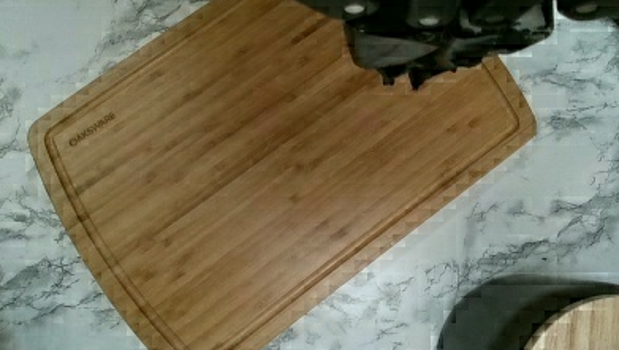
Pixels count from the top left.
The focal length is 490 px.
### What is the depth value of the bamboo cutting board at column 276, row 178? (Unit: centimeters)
45.4

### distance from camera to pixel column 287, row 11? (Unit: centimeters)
48.0

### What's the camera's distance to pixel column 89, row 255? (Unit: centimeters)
44.8

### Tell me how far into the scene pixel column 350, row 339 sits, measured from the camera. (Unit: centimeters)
44.3

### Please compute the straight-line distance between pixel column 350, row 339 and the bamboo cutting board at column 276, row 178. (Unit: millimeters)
161

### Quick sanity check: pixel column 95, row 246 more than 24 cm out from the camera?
yes

